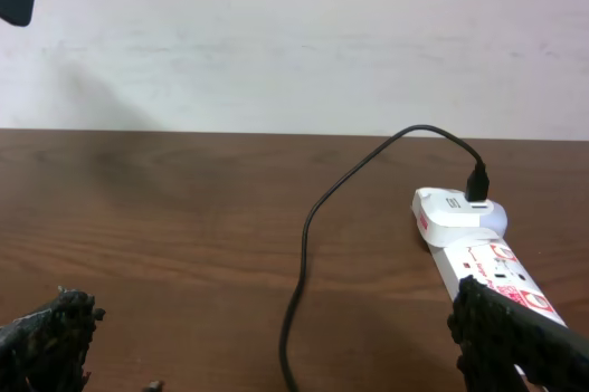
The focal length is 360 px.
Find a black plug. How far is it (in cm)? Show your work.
Position in the image: (478, 181)
Edge pixels: (475, 201), (481, 163)
Apparent size = √((481 − 475)² + (201 − 163)²) = 38 px
Actual size ≈ 3.4 cm
Depth = focal length × actual size / apparent size = 360 × 3.4 / 38 = 32.2 cm
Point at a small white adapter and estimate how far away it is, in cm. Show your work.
Position in the image: (461, 225)
Edge pixels: (444, 282), (509, 248)
Apparent size = √((509 − 444)² + (282 − 248)²) = 73 px
Actual size ≈ 6.6 cm
Depth = focal length × actual size / apparent size = 360 × 6.6 / 73 = 32.5 cm
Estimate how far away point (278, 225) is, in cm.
40.2
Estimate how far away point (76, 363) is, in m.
0.09
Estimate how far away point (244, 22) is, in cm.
54.3
